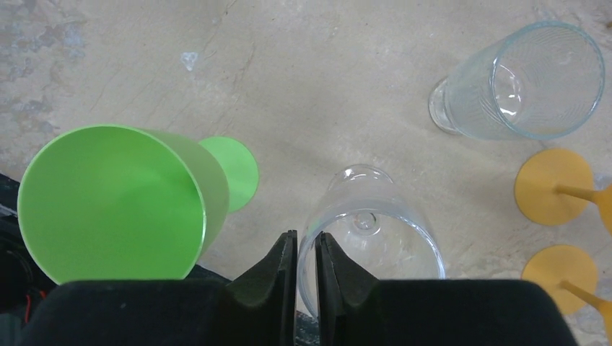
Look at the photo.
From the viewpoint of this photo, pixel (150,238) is 183 mm away.
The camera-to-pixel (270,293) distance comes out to 74 mm.
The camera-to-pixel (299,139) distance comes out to 299 mm.
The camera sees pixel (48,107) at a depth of 297 mm.
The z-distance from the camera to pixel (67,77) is 294 mm.
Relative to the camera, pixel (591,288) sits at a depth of 312 mm.
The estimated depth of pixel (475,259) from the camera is 310 mm.
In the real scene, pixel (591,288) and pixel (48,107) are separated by 564 mm, point to point.
